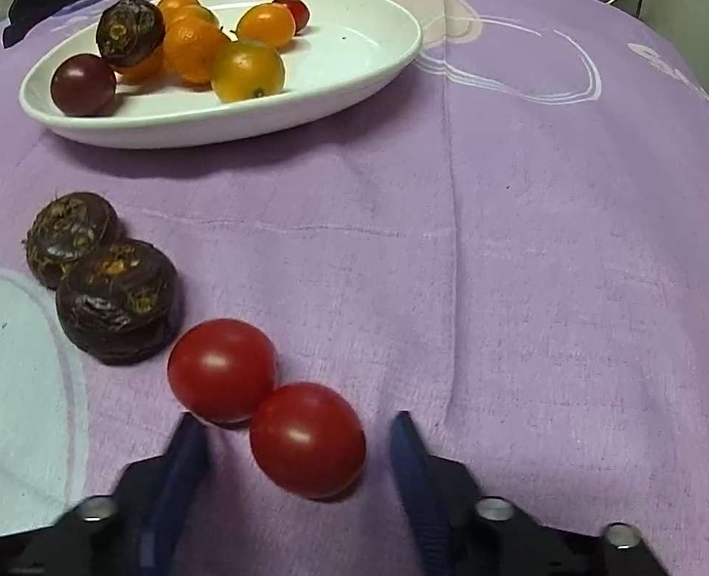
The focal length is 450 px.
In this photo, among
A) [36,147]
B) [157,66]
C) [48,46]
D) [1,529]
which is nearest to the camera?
[1,529]

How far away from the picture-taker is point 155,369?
0.13 m

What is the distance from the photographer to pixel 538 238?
0.569 feet

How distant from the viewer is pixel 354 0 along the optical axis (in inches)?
11.79

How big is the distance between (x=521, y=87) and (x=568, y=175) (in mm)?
87

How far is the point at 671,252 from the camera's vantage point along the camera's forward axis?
172mm

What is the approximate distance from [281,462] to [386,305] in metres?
0.07

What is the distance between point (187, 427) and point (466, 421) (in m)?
0.08

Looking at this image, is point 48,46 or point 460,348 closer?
point 460,348

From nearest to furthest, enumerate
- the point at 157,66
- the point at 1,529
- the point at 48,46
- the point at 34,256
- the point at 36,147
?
the point at 1,529
the point at 34,256
the point at 36,147
the point at 157,66
the point at 48,46

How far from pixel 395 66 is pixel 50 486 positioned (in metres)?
0.22

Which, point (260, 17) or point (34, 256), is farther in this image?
point (260, 17)

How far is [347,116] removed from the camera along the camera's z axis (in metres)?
0.23

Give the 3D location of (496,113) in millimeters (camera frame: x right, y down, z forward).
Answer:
(82, -98, 231)

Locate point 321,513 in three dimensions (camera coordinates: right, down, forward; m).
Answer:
(-0.008, 0.060, 0.110)

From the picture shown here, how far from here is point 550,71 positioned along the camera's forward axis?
0.27m

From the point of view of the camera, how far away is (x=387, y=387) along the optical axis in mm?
134

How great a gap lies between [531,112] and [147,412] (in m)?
0.24

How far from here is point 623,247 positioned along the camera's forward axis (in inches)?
6.76

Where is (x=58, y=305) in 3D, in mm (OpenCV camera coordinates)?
(-98, 5, 127)

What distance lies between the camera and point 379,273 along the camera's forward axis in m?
0.16

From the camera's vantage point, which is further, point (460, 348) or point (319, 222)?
point (319, 222)

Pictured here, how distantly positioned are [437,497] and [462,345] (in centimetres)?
6.8
